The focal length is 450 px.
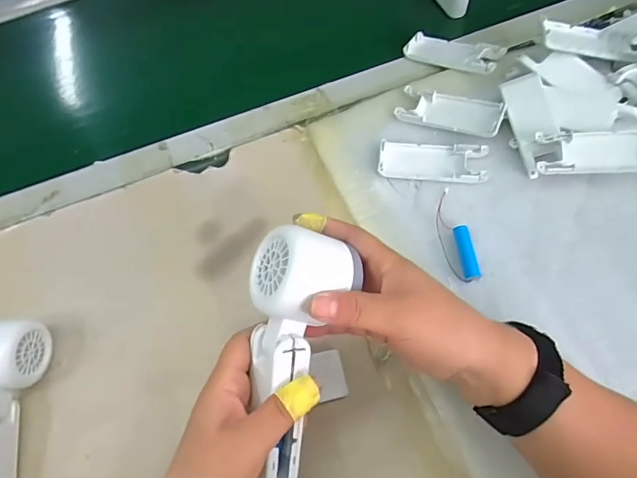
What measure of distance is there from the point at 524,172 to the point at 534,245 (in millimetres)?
73

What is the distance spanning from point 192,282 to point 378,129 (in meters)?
0.244

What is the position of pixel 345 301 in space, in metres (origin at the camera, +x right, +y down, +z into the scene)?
(0.016, 0.037, 0.262)

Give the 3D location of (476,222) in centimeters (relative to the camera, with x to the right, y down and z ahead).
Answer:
(14.9, -1.6, 42.1)

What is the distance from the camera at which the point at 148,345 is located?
40.5cm

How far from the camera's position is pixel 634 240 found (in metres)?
0.379

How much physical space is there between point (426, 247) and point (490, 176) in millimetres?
95

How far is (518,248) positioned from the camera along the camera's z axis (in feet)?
1.339

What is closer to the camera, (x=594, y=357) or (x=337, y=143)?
(x=594, y=357)

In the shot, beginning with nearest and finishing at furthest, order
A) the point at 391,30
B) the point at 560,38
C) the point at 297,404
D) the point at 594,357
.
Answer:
the point at 297,404 → the point at 594,357 → the point at 560,38 → the point at 391,30

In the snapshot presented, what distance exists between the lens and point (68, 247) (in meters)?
0.452

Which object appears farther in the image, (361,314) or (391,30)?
(391,30)

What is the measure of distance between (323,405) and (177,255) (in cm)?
20.1

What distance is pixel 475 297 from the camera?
0.399m

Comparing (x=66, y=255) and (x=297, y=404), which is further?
(x=66, y=255)

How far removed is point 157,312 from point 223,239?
0.306 ft

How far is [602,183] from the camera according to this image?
40.9cm

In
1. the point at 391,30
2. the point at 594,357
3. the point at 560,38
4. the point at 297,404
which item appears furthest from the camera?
the point at 391,30

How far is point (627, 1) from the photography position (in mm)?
500

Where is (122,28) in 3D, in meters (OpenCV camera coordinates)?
(-0.299, -0.320, 0.682)

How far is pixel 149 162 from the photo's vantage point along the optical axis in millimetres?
488

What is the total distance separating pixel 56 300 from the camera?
0.429m

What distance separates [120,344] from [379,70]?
0.395 m
